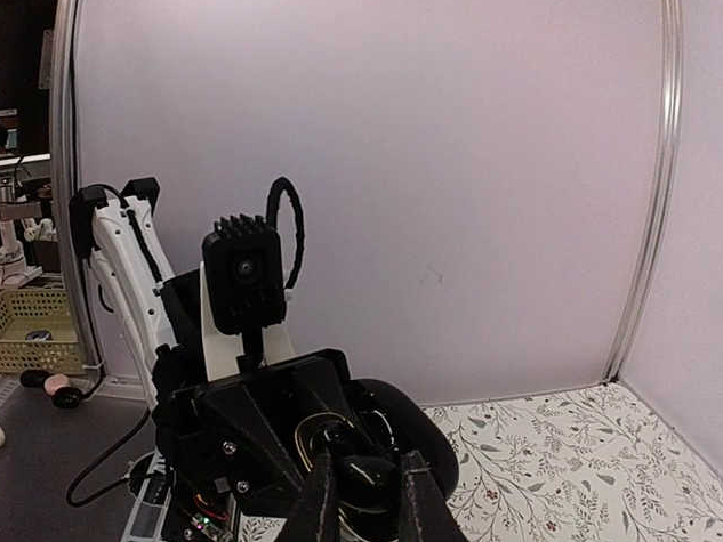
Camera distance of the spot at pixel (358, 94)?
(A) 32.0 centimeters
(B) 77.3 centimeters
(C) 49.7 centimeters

(C)

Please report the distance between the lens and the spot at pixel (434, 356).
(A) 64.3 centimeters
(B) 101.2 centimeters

(A)

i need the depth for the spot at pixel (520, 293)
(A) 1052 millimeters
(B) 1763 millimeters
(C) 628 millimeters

(C)

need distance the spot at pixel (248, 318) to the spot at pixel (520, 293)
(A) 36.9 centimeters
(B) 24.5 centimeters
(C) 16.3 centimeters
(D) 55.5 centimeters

(D)

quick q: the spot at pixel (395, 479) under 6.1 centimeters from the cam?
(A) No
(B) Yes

(A)

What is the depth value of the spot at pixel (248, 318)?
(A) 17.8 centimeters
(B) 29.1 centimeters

(A)

